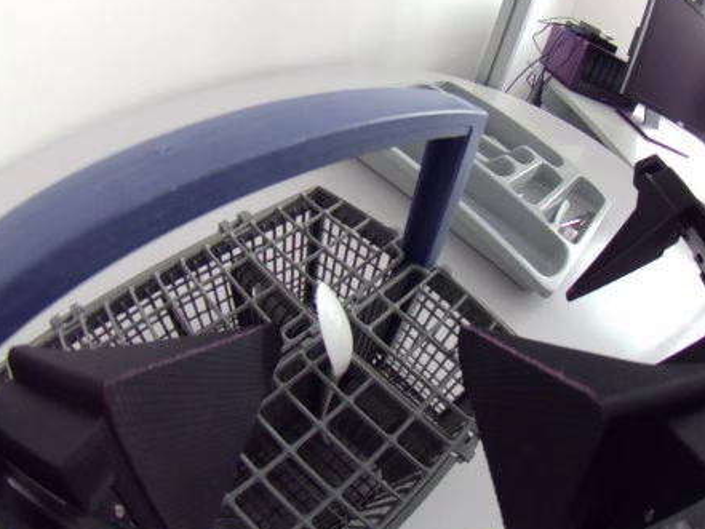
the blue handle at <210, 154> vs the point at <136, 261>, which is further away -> When the blue handle at <210, 154> and the point at <136, 261> are compared by camera distance, the farther is the point at <136, 261>.
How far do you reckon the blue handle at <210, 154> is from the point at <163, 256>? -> distance from the blue handle at <210, 154> to the point at <163, 256> is roughly 29.5 centimetres
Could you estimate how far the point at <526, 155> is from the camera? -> In this image, the depth of the point at <526, 155> is roughly 45.7 centimetres.
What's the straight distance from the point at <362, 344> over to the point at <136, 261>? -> The point at <362, 344> and the point at <136, 261> sit about 25.1 centimetres from each other.
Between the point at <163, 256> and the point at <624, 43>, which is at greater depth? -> Ranking the point at <163, 256> and the point at <624, 43> by depth, the farther comes out as the point at <624, 43>.
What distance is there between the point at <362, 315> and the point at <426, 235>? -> The Euclidean distance from the point at <362, 315> to the point at <426, 235> measures 4.6 centimetres.
